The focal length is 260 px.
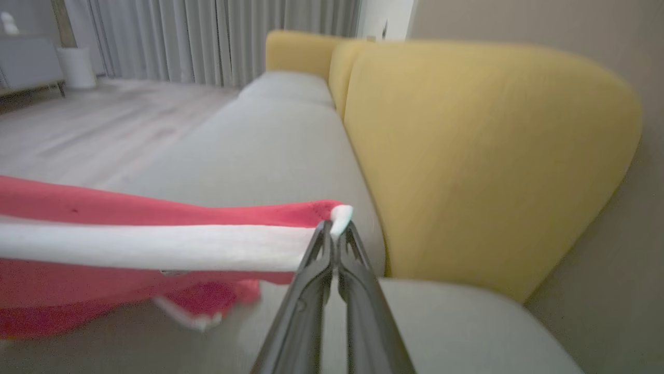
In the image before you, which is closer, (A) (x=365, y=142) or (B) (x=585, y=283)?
(B) (x=585, y=283)

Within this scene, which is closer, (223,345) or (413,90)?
(223,345)

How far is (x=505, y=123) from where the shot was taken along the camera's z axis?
332mm

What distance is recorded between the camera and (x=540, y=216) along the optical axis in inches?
15.59

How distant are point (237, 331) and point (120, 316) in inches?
4.93

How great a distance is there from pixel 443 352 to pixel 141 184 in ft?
2.000

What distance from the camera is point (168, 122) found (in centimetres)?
186.0

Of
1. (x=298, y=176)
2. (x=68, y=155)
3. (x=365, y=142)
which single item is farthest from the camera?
(x=68, y=155)

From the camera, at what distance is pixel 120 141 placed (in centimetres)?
151.2

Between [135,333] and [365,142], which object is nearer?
[135,333]

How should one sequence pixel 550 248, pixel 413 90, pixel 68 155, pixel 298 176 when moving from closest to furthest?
pixel 550 248, pixel 413 90, pixel 298 176, pixel 68 155

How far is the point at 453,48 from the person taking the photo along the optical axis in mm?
495

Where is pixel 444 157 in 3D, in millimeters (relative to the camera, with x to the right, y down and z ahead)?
(171, -78, 390)

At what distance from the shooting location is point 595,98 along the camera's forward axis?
0.321 m

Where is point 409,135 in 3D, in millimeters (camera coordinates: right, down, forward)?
(151, -143, 503)

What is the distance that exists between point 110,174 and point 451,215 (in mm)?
1480

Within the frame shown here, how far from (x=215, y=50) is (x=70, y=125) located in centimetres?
189.6

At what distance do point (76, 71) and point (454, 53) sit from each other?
3.340 m

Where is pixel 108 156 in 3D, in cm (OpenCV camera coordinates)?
(-119.9, -27.5, 133.0)

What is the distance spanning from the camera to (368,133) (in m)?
0.812

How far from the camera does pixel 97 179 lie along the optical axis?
114.4 centimetres

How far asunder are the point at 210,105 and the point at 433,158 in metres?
2.527

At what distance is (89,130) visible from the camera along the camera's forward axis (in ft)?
5.186
